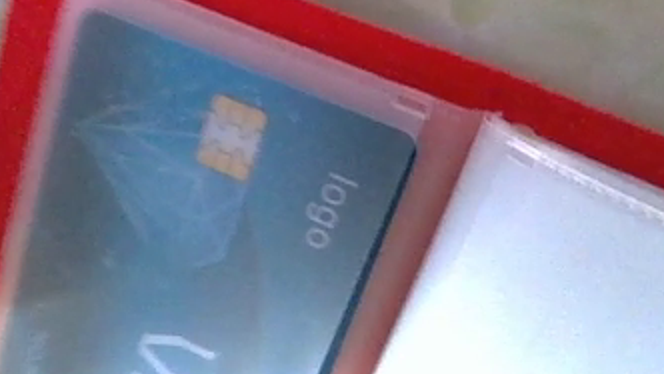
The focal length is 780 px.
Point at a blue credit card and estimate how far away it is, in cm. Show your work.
Position in the image: (217, 203)
Edges: (30, 227), (334, 350)
Size in the image = sqrt((334 - 30)^2 + (350 - 227)^2) = 328 px
True size: about 5.2 cm
Distance = focal length * true size / size in the image = 780 * 5.2 / 328 = 12.4 cm
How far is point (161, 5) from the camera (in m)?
0.111
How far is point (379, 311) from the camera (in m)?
0.112
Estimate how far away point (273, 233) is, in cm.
11.3
